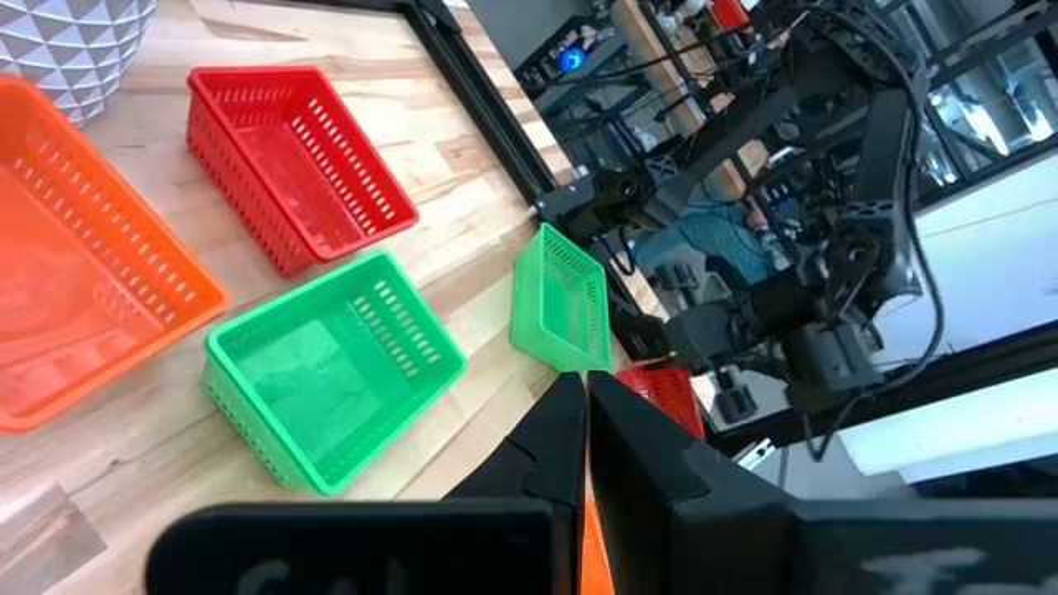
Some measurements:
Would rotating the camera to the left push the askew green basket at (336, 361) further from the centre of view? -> no
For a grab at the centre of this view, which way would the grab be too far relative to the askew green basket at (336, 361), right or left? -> right
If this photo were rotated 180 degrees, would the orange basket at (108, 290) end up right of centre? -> yes
